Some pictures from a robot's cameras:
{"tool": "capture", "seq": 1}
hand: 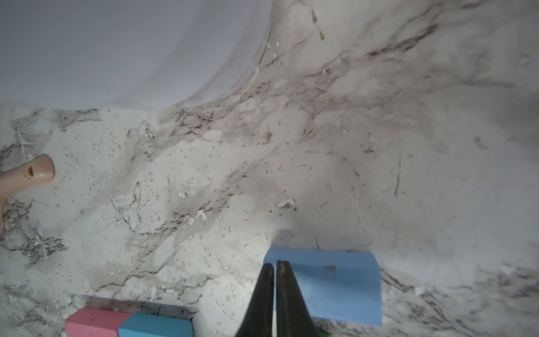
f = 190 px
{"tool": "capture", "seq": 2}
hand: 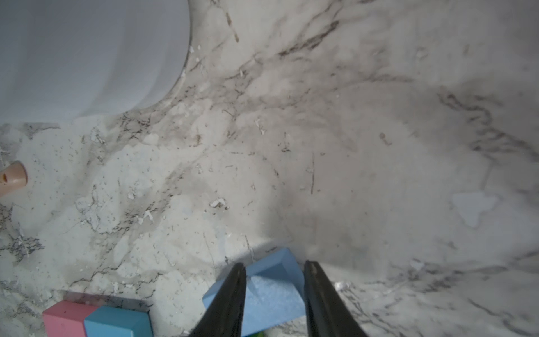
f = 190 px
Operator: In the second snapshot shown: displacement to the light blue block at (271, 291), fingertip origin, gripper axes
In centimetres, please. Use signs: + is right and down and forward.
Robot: 0.0, 0.8, -0.3
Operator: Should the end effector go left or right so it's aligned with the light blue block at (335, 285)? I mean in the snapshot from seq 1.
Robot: right
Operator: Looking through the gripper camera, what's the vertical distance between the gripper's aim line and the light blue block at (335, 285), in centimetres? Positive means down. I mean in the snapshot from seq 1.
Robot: 0.5
